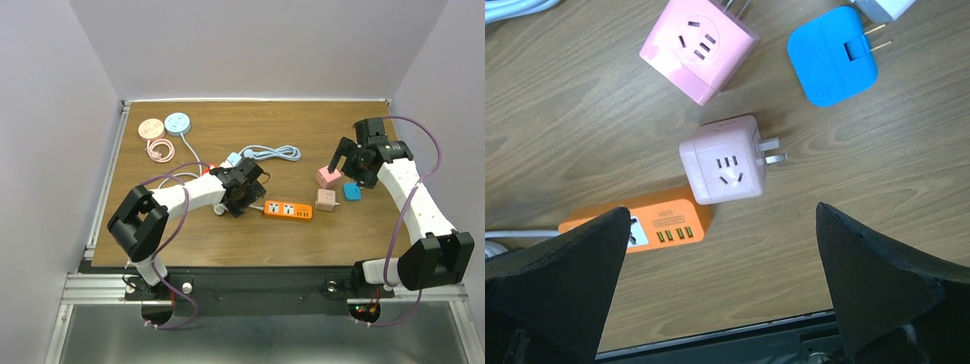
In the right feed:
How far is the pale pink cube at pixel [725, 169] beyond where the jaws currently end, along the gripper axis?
about 78 mm

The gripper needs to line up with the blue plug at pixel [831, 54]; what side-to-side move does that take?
80 mm right

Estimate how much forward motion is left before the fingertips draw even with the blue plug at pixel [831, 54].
about 140 mm

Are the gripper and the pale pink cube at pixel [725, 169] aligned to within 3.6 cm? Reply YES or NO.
NO

